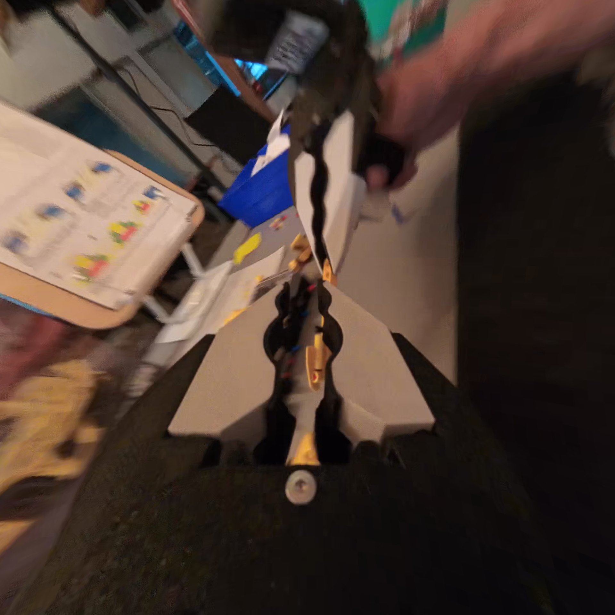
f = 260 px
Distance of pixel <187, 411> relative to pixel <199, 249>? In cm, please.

390.4

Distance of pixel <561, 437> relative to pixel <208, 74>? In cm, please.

667.3

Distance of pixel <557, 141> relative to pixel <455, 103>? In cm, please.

8.7

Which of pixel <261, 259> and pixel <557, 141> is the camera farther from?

pixel <261, 259>

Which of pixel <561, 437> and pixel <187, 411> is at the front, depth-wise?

pixel <187, 411>

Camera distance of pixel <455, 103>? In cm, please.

20.0

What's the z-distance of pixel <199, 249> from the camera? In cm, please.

358.6

